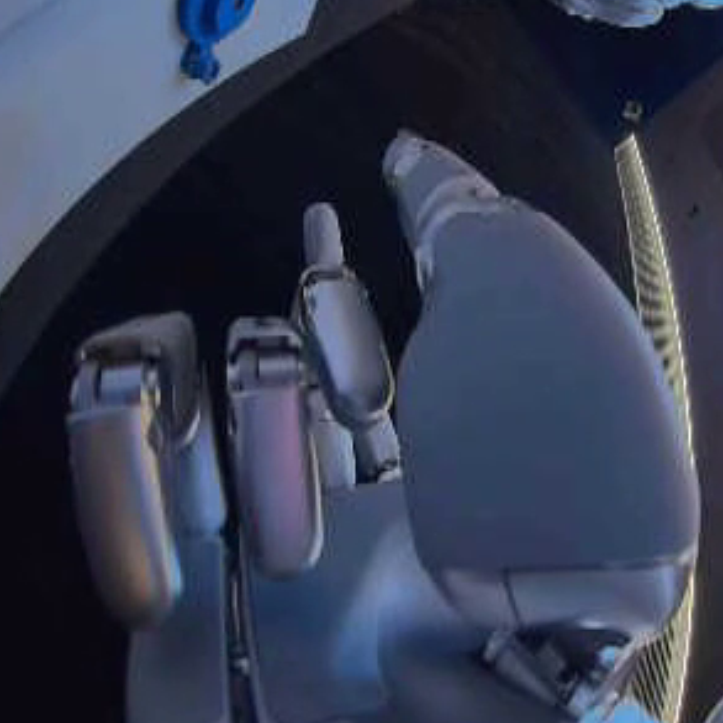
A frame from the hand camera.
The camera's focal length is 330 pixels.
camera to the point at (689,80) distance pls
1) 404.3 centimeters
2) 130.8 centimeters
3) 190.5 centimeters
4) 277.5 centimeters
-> 2
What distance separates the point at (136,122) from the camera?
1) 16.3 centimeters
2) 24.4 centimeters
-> 1
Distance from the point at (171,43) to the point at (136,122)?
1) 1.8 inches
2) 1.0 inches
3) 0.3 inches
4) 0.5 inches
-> 1
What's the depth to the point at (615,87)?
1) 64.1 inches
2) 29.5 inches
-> 1
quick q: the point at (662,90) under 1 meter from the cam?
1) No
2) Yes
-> 1
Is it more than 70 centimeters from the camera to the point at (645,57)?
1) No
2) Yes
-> 2
